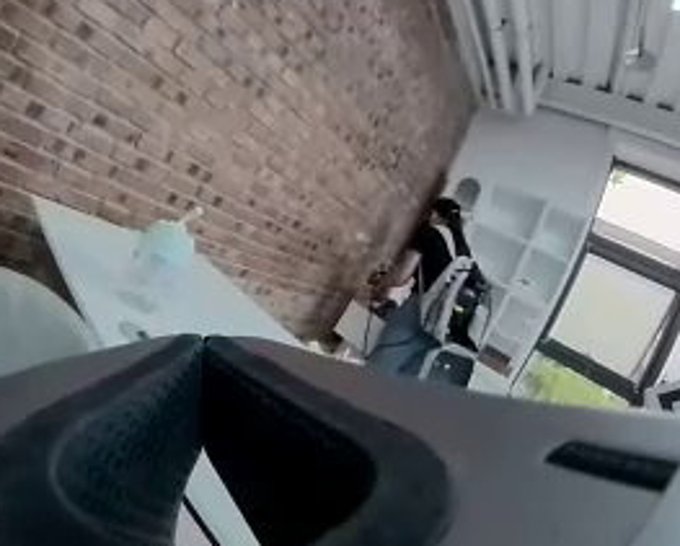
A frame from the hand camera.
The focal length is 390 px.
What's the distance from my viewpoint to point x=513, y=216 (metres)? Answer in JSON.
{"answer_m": 2.99}
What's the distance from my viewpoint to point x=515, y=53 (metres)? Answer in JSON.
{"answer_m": 2.43}
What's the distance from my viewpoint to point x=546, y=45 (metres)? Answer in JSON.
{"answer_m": 2.60}
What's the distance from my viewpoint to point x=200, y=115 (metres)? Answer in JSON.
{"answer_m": 1.08}
